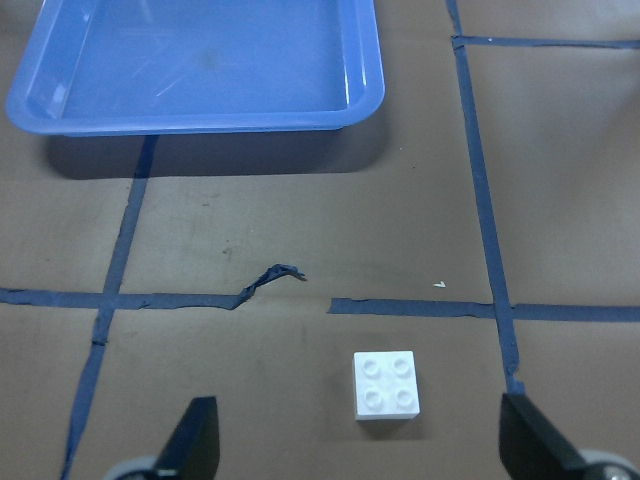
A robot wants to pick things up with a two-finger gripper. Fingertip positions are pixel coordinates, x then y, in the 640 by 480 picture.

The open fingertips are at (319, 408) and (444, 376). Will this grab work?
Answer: Yes

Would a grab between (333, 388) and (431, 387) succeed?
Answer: Yes

